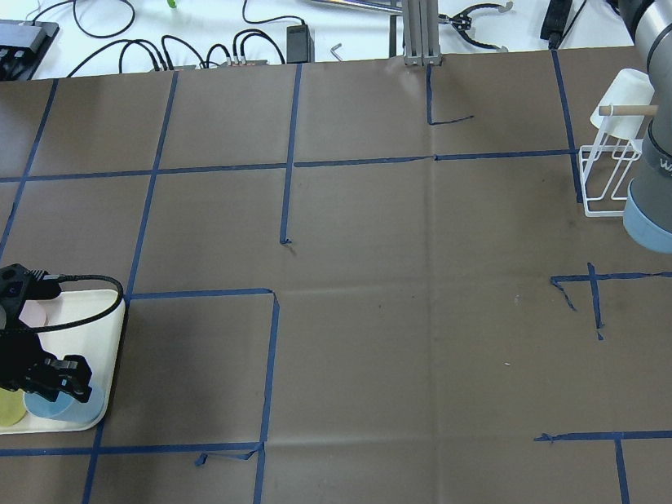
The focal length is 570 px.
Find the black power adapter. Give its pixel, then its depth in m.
(300, 44), 1.200 m
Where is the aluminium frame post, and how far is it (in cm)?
(421, 22), 98.1 cm
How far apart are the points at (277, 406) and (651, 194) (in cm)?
57.2
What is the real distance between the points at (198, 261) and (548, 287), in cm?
56.1
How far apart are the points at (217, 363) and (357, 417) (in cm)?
23.2
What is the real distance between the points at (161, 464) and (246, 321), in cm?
23.1
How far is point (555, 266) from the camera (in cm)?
88.8
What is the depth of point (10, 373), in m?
0.628
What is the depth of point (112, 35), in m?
1.270
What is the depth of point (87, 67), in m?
1.217
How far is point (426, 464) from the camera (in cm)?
77.3
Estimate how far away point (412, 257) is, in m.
0.906
